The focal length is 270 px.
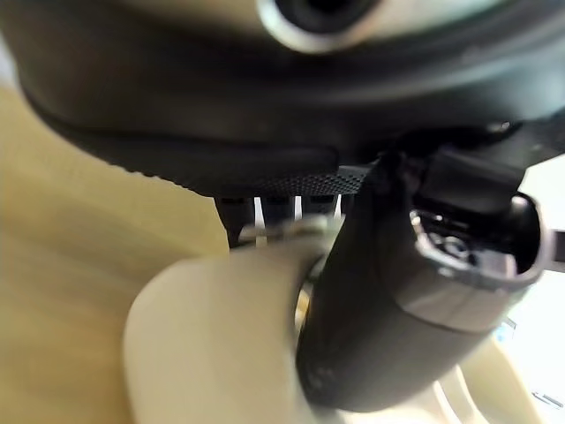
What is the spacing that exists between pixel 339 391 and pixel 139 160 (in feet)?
0.26

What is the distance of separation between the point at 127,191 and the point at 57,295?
0.250ft

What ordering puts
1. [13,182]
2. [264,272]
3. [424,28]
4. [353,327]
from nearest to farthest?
1. [424,28]
2. [353,327]
3. [264,272]
4. [13,182]

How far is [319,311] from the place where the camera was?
76 millimetres

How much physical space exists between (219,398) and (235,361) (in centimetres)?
1.1

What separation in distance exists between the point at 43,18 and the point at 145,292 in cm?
11.5

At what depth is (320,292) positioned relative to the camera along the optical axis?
0.255 ft

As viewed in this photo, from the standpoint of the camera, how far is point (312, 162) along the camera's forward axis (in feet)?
0.20

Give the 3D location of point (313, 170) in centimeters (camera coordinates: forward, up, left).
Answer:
(6.6, 1.3, -0.5)

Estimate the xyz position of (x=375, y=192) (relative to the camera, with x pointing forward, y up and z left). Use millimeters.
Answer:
(60, 7, -18)

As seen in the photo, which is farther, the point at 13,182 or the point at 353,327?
the point at 13,182

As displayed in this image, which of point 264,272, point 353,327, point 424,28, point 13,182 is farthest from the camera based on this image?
point 13,182

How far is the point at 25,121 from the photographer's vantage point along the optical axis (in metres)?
0.16

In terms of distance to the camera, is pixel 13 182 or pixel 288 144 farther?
pixel 13 182

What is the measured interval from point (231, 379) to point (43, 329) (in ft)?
0.33

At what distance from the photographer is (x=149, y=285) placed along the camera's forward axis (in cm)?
13.0

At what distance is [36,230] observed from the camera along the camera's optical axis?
5.61 inches

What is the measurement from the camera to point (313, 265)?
95 mm

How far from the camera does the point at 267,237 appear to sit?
118 mm

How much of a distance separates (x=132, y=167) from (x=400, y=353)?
0.250 ft

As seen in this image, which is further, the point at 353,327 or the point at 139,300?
the point at 139,300

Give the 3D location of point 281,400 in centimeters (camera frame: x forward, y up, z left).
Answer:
(8.0, -5.2, 0.4)

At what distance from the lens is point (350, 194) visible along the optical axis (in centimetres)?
8.9
